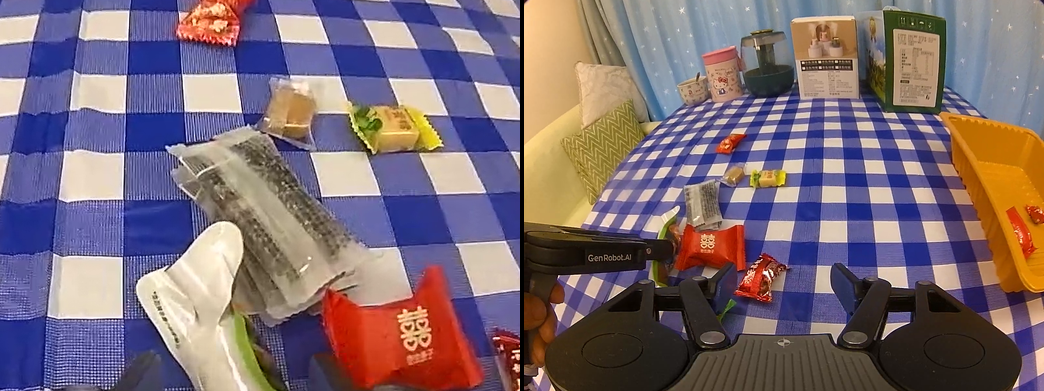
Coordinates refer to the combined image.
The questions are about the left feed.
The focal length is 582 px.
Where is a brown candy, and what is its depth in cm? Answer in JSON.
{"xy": [293, 112], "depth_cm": 26.4}
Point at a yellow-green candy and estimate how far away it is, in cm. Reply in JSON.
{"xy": [394, 128], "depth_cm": 26.4}
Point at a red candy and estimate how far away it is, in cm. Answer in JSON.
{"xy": [215, 16], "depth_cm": 29.5}
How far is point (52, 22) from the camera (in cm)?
30.3
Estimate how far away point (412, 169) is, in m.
0.264
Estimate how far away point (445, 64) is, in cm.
31.7
